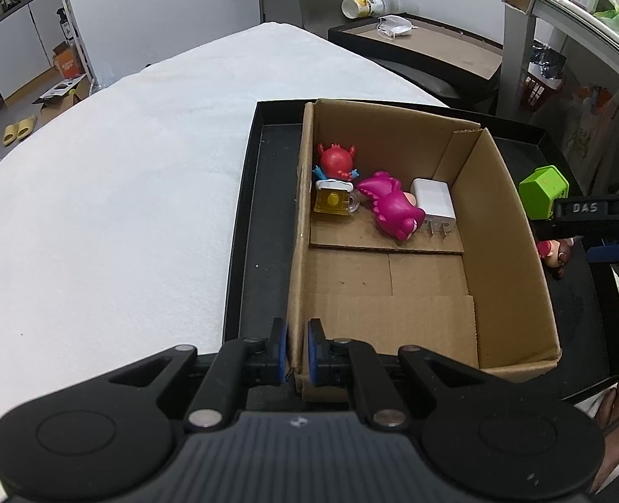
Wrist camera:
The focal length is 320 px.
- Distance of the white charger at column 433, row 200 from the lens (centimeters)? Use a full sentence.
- Looking through the camera, the white charger at column 433, row 200 is about 26 centimeters away.
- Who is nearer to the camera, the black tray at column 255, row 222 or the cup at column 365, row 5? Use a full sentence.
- The black tray at column 255, row 222 and the cup at column 365, row 5 differ in depth, and the closer of them is the black tray.
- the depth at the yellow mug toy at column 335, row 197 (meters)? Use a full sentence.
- Relative to the camera, the yellow mug toy at column 335, row 197 sits at a depth of 0.25 meters.
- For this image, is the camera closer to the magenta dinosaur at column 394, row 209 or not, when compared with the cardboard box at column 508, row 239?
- no
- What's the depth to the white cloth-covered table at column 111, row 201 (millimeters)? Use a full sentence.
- Seen from the camera, the white cloth-covered table at column 111, row 201 lies at a depth of 301 millimeters.
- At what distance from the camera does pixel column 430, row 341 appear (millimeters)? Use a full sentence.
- The camera sees pixel column 430, row 341 at a depth of 216 millimeters.
